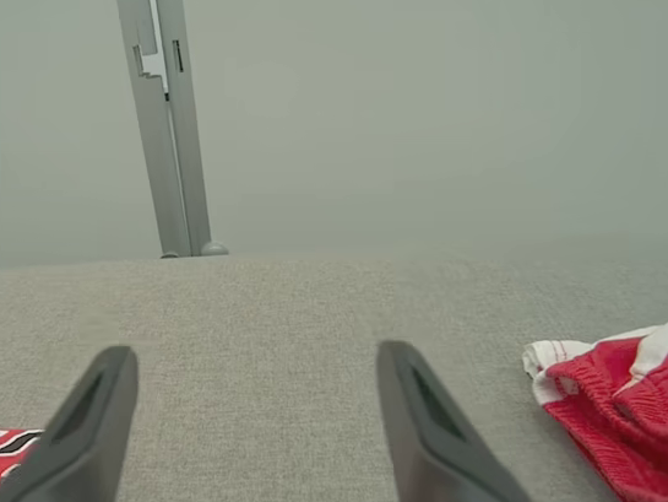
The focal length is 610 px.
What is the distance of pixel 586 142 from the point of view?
802 mm

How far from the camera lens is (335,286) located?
447mm

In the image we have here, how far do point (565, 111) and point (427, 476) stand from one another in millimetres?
770

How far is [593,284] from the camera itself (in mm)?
457

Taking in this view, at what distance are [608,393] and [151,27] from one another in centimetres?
62.2

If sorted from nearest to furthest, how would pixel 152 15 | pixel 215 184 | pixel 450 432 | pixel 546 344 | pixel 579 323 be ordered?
pixel 450 432 < pixel 546 344 < pixel 579 323 < pixel 152 15 < pixel 215 184

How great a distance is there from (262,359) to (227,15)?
49.2 cm

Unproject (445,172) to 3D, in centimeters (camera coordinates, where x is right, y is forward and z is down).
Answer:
(13.6, 80.5, -9.7)

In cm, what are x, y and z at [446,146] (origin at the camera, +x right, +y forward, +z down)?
(13.5, 79.1, -12.6)

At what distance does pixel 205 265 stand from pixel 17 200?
0.43 metres

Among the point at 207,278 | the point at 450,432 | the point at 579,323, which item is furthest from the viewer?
the point at 207,278

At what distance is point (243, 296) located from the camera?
1.425 ft

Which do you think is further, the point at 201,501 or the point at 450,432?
the point at 201,501

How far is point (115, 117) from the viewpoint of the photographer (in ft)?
2.41

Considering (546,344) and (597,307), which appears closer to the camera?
(546,344)

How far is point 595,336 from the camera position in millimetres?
391

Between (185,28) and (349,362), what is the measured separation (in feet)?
1.68

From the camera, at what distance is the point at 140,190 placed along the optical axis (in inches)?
30.52

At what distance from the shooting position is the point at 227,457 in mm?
285

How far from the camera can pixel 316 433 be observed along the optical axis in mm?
301

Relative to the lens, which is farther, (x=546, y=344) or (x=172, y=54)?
(x=172, y=54)

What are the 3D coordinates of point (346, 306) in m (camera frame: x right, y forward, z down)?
(0.008, 0.420, 0.038)

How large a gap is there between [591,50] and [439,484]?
770 mm
